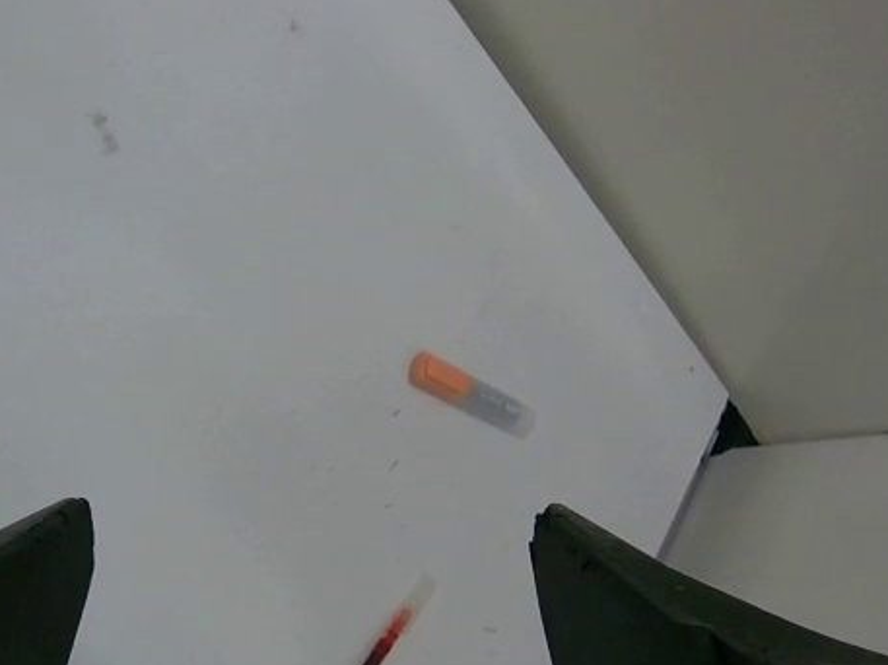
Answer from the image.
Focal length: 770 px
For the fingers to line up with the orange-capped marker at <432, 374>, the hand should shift 70 millimetres right.
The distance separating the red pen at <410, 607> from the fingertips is 404 millimetres.
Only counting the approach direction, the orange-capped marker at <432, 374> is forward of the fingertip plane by 299 millimetres.
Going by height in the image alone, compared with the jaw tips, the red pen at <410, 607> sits lower.
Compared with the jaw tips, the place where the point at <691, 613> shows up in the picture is lower.
